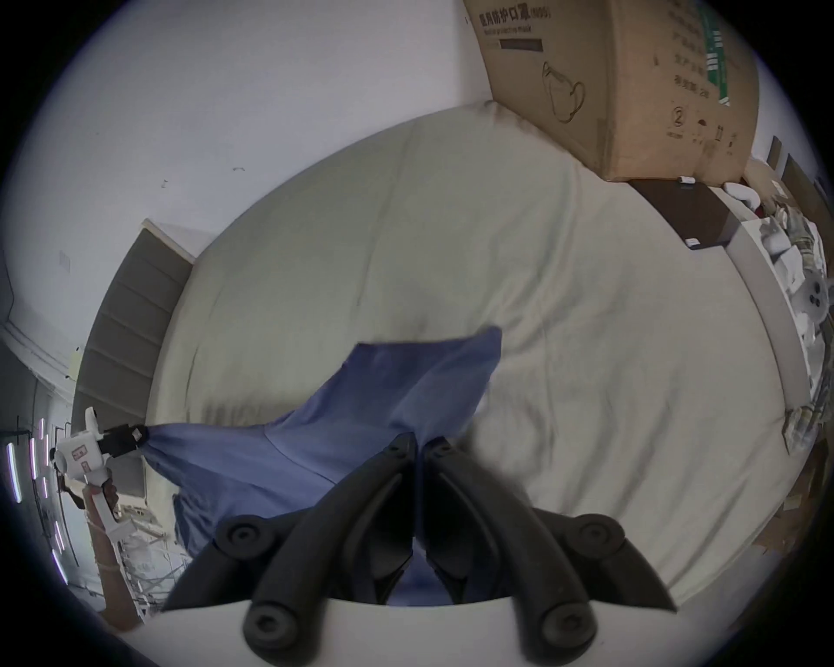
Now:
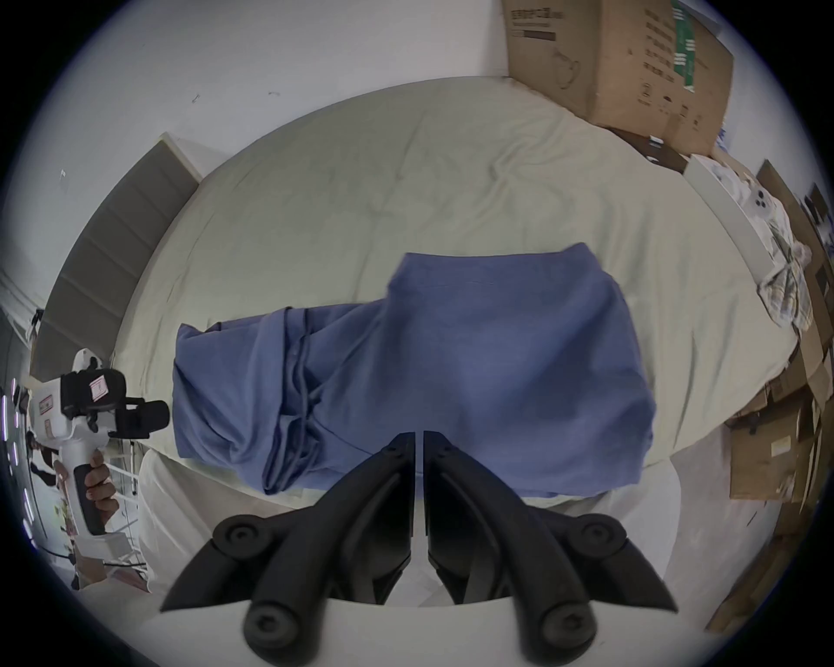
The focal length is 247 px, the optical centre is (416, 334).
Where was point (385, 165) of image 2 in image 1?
[328, 350]
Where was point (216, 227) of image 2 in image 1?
[200, 373]
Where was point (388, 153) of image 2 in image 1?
[331, 320]
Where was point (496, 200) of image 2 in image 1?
hidden
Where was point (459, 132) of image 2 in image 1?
[416, 266]
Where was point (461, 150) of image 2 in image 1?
[414, 322]
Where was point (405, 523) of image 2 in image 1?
on the gripper
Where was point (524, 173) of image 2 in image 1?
[491, 378]
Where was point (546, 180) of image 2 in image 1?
[521, 393]
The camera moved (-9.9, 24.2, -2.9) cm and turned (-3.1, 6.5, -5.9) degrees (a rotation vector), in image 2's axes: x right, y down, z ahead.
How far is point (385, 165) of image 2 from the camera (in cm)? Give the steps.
Same point in image 1: (328, 350)
Lens distortion: too large to triangulate
Estimated depth: about 31.0 cm
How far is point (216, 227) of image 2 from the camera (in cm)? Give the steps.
Same point in image 1: (200, 373)
Lens distortion: too large to triangulate
Estimated depth: about 37.9 cm
